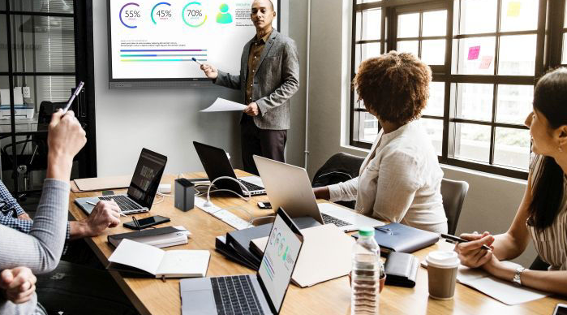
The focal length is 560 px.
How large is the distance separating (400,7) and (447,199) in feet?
7.57

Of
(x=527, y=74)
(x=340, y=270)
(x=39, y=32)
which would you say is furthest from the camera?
(x=39, y=32)

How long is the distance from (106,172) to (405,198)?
3390 millimetres

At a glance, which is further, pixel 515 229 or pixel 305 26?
pixel 305 26

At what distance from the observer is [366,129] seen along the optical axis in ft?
15.8

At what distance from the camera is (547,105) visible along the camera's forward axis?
1.68m

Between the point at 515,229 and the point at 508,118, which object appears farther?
the point at 508,118

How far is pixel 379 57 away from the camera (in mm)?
2453

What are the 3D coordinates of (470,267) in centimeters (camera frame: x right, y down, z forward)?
(56, 33, 172)

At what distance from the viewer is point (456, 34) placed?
3.93 metres

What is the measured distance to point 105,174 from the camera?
4908 millimetres

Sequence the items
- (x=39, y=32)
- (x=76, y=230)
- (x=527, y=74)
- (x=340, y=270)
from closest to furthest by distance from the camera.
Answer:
(x=340, y=270) < (x=76, y=230) < (x=527, y=74) < (x=39, y=32)

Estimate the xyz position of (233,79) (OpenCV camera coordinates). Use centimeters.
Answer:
(-44, -68, 485)

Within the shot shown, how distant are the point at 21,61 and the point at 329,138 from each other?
104 inches

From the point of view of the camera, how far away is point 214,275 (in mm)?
1691

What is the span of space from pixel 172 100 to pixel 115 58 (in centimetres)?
62

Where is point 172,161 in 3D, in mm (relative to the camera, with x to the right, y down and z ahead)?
(-1021, 41, 5130)

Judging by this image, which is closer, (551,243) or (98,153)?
(551,243)

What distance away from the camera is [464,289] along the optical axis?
1591 millimetres

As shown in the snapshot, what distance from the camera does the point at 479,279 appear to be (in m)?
1.65

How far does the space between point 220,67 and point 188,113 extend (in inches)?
20.7

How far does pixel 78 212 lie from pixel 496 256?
1.76 m

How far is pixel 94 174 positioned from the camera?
15.9 feet
